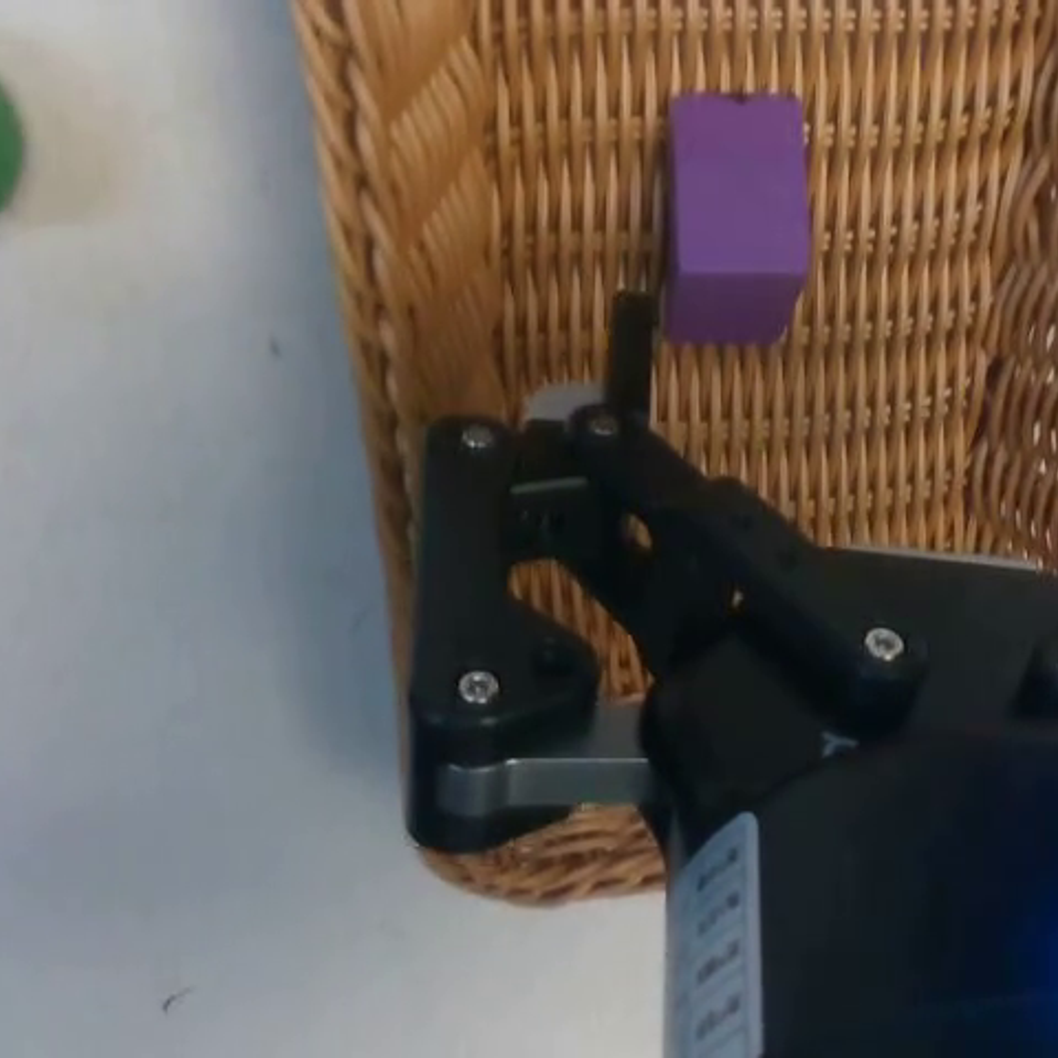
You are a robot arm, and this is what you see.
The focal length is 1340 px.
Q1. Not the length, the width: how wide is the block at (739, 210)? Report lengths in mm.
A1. Looks like 31 mm.

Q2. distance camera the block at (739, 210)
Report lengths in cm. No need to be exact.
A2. Roughly 29 cm from the viewpoint.

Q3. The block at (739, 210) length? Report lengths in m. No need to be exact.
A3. It's 0.06 m long.

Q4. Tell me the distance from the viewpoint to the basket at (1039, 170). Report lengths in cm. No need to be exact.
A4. 32 cm, roughly.

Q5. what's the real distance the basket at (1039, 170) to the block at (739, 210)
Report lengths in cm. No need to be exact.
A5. I'd say 8 cm.

